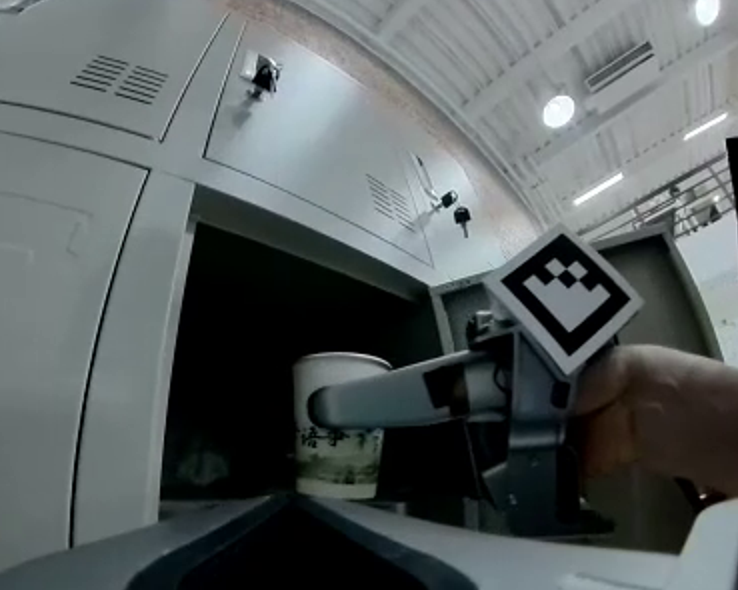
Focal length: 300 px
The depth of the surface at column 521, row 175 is 522.0 centimeters.
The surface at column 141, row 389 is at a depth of 9.8 centimeters.
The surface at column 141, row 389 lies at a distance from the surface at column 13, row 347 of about 5.8 centimeters.
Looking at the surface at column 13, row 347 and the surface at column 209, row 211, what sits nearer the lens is the surface at column 13, row 347.
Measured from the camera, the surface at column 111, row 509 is 6.8 centimeters away.
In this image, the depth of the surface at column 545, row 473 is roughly 13.2 centimeters.
